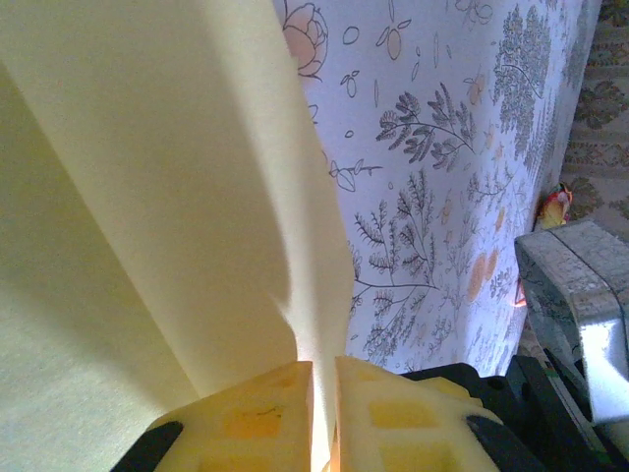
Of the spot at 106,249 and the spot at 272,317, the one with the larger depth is the spot at 272,317.
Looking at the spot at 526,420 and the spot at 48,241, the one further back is the spot at 526,420.
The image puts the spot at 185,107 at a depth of 7.4 cm.
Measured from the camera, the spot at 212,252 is 8.6 cm away.
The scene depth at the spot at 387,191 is 14.6 cm.
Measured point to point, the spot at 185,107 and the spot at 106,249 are 3.0 cm apart.
